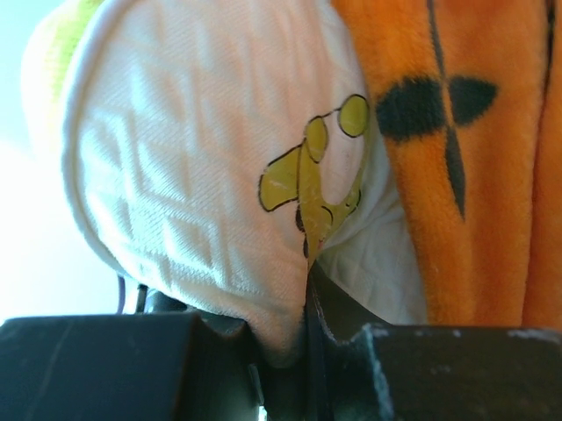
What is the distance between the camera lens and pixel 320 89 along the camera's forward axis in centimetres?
9.6

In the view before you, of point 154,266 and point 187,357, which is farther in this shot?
point 154,266

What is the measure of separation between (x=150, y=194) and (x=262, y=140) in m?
0.029

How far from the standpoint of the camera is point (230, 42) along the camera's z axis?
80mm

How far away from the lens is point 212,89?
7.8 centimetres

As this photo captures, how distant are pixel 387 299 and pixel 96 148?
0.381 ft

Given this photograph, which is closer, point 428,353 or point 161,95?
point 428,353

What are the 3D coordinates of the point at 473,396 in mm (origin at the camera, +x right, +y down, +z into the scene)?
(16, 16, 29)

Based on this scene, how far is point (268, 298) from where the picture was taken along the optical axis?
8.8cm

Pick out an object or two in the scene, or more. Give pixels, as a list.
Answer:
- bright orange plush pillowcase [475, 202]

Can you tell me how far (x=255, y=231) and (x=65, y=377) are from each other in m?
0.056

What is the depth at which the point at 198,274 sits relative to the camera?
0.261 feet

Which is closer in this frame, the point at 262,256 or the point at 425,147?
the point at 262,256

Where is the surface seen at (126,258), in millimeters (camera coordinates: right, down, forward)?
(-37, 10, 78)

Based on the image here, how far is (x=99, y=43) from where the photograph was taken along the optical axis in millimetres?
71

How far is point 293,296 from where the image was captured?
9.1cm

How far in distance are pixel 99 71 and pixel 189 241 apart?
0.041 metres

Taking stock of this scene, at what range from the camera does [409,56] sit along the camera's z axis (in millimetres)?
107
